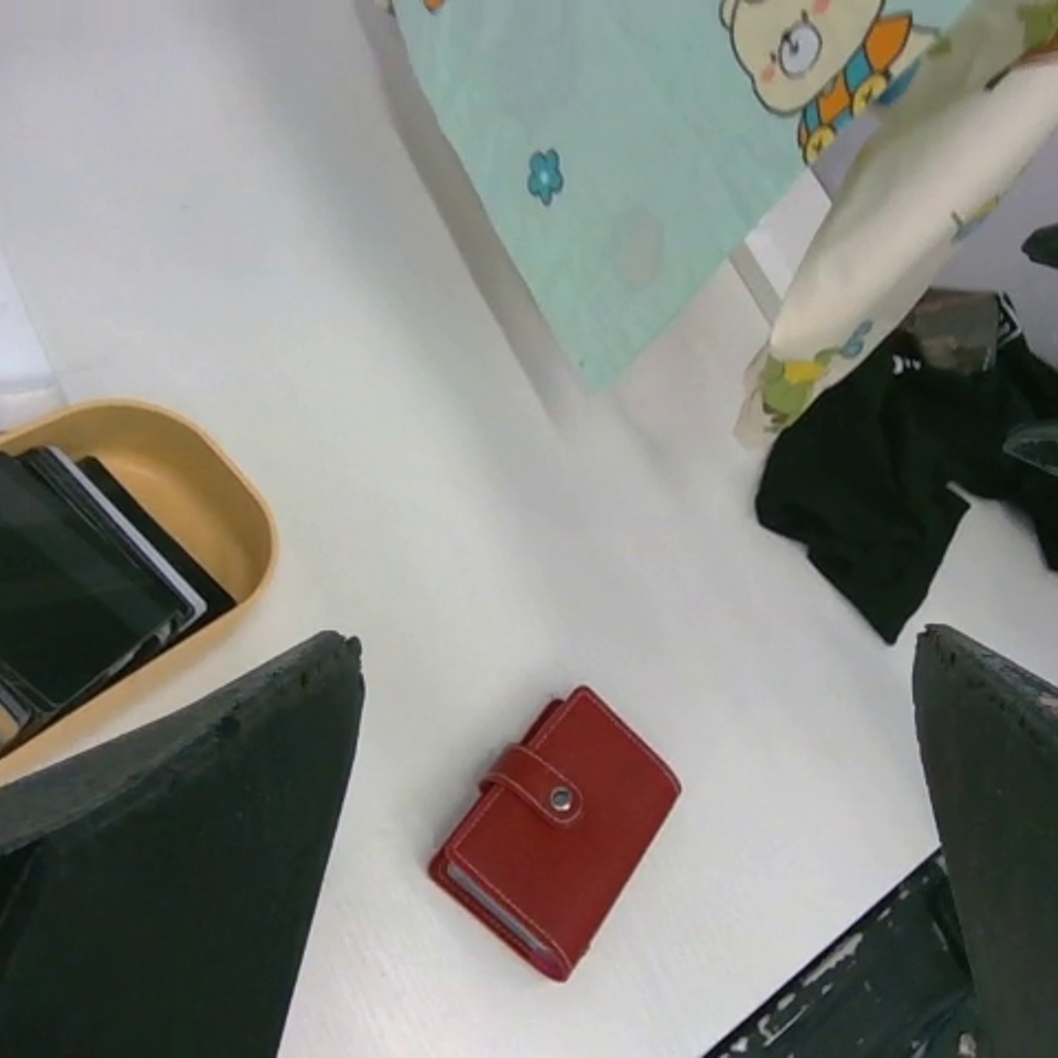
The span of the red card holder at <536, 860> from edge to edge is 76 mm.
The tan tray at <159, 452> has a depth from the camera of 390 mm.
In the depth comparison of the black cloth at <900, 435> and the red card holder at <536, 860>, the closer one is the red card holder.
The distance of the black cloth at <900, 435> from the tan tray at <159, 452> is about 458 mm.
